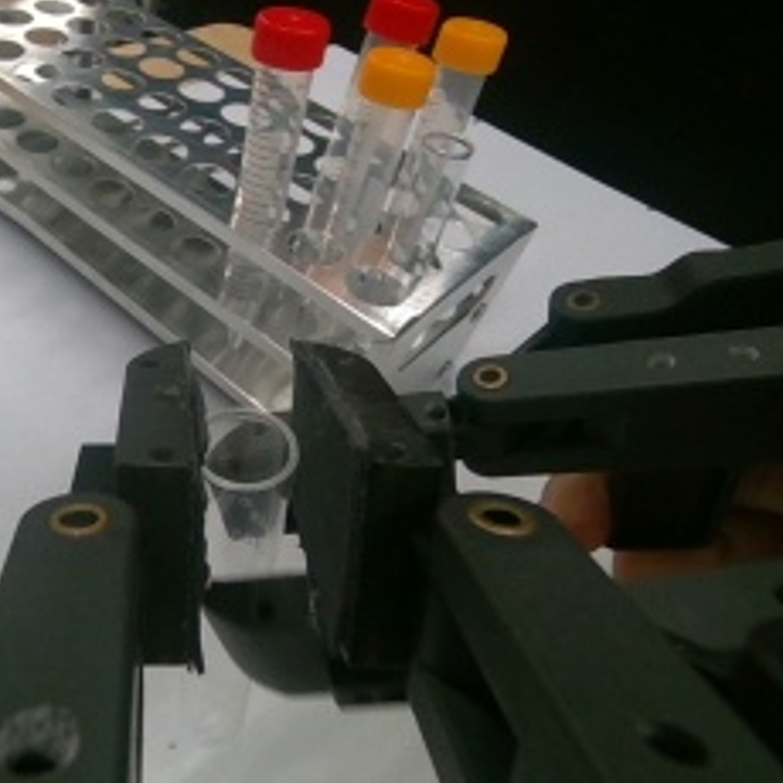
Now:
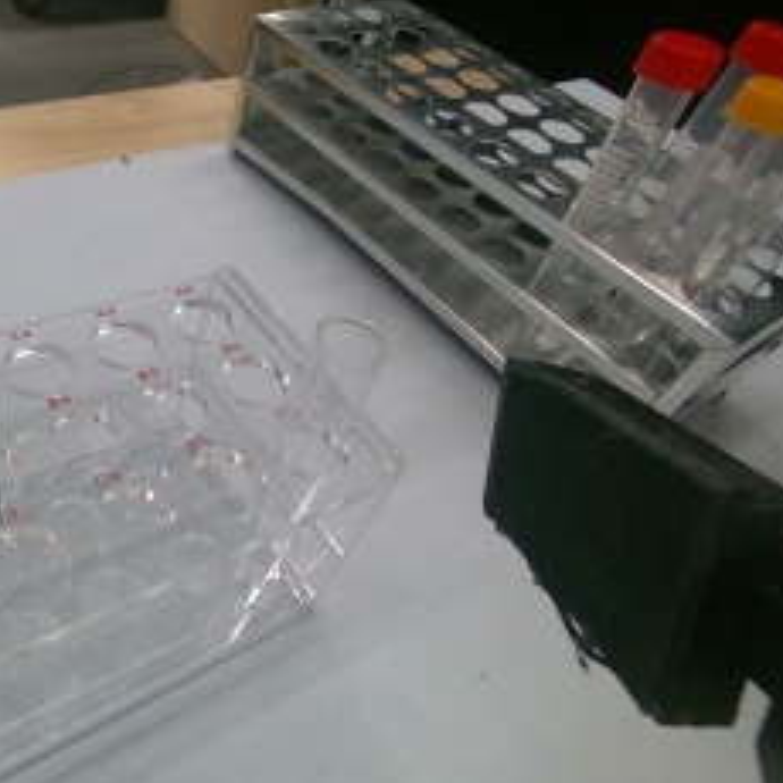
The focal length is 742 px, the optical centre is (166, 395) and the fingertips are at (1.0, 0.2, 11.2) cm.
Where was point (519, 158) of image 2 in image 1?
[190, 151]
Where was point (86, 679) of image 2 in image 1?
out of view
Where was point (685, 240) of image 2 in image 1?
[352, 225]
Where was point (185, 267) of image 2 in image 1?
out of view
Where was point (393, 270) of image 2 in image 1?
[100, 284]
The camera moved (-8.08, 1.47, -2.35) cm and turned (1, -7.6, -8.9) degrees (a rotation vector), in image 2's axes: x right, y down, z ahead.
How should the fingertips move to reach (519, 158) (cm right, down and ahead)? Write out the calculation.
In image 1: (190, 151)
Lens distortion: small
With the camera's turn undone = (190, 151) rotated by (-1, 7.6, 8.9) degrees = (326, 176)
Shift in x = 326 - 519 = -193 px
Pixels from centre = 326 - 166 = 160 px
Depth = (focal length * move right - pixels from centre * move ahead) / shift = (742 * (-8.08) - 160 * (-2.35)) / (-193) = (-5995.36 - (-376)) / (-193) = -5619.36 / (-193) = 29.1 cm
Right of the camera ~ 14.0 cm
Down from the camera ~ -9.4 cm
Offset = (right, down, depth) - fingertips = (14.0, -9.4, 29.1) - (1.0, 0.2, 11.2) = (13.0, -9.6, 17.9) cm
Between the fingers? no
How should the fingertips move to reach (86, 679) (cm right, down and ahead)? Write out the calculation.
In image 1: out of view, so can't triangulate
Estimated depth ~ 18.7 cm
Right of the camera = (x - centre x) * depth / focal length = (86 - 166) * 18.7 / 742 = -2.0 cm
Down from the camera = (y - centre y) * depth / focal length = (679 - 395) * 18.7 / 742 = 7.2 cm
Offset = (right, down, depth) - fingertips = (-2.0, 7.2, 18.7) - (1.0, 0.2, 11.2) = (-3.0, 7.0, 7.5) cm
Between the fingers? no
